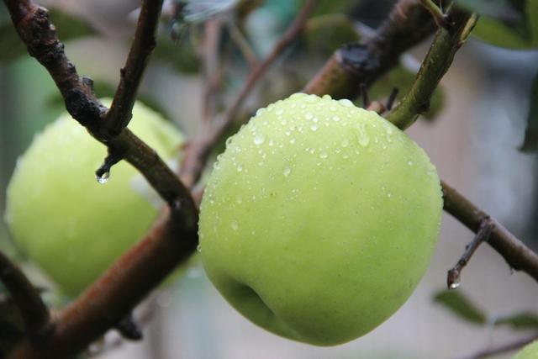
The true width of the green apple at pixel (320, 219) is 77 mm.
The overall length of the small branch fork at pixel (469, 253) works out to 28 mm.
From the lens, the green apple at pixel (320, 219) is about 362 mm away.
Along the camera's viewing axis, the small branch fork at pixel (469, 253) is 393 mm out.
